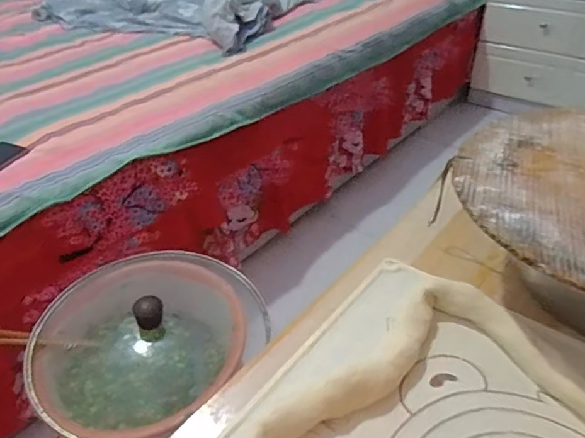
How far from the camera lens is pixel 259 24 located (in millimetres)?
1391

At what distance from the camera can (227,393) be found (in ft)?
1.599

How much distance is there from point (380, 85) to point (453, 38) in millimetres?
499

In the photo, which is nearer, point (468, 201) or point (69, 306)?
point (468, 201)

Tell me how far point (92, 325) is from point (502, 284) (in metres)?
0.581

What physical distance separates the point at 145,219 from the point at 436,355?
2.285ft

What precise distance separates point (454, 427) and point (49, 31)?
5.189ft

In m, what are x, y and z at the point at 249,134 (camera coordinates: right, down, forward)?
(-0.102, -0.200, 1.171)

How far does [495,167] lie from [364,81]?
3.178 ft

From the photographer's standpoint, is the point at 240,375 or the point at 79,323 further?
the point at 79,323

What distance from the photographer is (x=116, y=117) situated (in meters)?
1.054

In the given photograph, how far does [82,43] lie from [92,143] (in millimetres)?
616

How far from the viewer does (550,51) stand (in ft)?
5.852

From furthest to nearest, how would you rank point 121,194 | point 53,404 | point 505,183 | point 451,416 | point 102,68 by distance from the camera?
point 102,68, point 121,194, point 53,404, point 505,183, point 451,416

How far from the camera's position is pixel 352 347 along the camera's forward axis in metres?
0.521

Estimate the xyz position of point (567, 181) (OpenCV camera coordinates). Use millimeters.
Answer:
(277, -39, 517)

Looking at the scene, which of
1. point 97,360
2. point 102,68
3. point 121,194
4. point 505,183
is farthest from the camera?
point 102,68

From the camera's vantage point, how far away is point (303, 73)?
126.0 cm

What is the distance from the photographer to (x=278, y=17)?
1501 mm

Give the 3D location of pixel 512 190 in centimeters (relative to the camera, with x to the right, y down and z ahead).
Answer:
(22.0, -2.9, 50.9)

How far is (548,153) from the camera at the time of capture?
563 millimetres

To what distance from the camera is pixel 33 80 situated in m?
1.233
